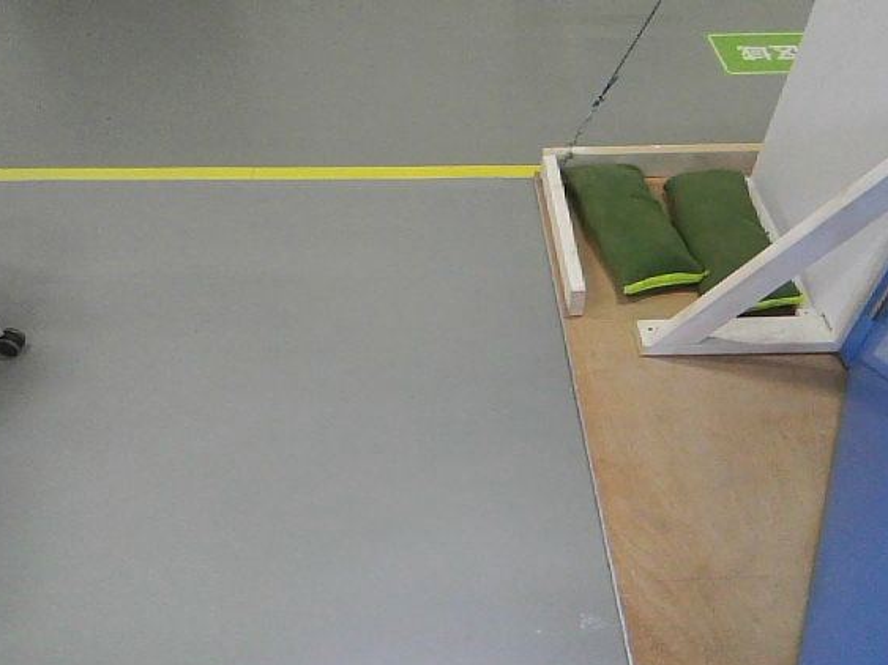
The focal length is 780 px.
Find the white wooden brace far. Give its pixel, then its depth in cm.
(721, 331), 166.6 cm
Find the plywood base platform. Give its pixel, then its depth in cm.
(712, 475), 149.2 cm
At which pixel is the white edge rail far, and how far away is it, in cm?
(738, 156), 205.1 cm
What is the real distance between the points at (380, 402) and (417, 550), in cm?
35.2
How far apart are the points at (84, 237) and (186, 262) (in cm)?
32.5
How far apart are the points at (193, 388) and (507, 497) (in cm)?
71.3
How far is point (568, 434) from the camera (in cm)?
156.0
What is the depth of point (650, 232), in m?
1.818
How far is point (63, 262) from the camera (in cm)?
196.6
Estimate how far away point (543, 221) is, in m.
1.970
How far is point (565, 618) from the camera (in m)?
1.326
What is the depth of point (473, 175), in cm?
215.0
